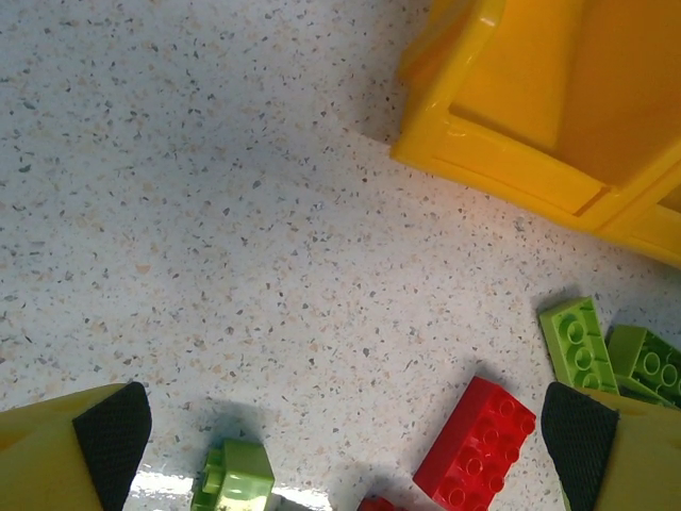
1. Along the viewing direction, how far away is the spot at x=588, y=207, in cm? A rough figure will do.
About 20 cm.
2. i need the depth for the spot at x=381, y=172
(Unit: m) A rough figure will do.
About 0.21 m.
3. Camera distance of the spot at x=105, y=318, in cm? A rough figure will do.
About 17 cm.
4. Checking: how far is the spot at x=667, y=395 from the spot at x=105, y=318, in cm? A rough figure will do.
About 31 cm.
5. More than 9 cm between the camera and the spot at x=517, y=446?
Yes.
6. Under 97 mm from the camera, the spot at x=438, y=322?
No.
